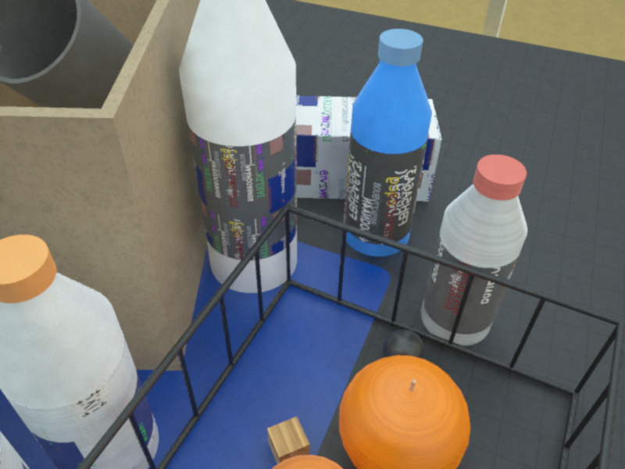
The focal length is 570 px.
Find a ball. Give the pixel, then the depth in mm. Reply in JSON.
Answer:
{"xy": [403, 345], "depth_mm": 411}

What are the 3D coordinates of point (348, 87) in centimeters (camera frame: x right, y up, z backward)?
(4.4, 18.4, -71.7)

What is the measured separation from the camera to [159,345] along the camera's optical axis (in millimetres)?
405

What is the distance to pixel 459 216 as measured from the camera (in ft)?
1.24

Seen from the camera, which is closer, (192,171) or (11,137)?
(11,137)

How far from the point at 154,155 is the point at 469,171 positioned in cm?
36.6

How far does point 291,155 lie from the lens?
1.341 feet

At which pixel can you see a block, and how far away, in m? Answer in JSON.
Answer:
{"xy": [287, 440], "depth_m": 0.368}

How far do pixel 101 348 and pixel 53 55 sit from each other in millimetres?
281

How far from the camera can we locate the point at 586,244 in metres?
0.53

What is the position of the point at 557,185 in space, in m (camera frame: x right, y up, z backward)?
(0.250, 0.050, -0.587)

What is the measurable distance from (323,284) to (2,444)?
27.5 centimetres

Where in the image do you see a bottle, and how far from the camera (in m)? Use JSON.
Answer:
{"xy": [480, 245], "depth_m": 0.372}

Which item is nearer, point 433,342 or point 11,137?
point 11,137

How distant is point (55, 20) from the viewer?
436 millimetres

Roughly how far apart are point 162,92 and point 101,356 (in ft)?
0.55

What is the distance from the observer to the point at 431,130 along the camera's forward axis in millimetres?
523

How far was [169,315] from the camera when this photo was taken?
0.39m

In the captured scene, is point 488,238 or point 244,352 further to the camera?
point 244,352

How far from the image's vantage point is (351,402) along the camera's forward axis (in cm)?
34.6
